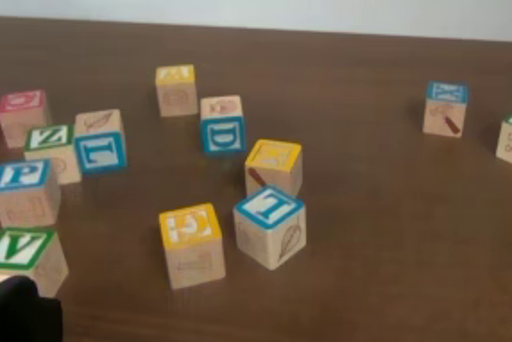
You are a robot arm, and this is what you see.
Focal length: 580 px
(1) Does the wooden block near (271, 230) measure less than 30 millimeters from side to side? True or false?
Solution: False
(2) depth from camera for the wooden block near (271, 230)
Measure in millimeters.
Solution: 321 millimeters
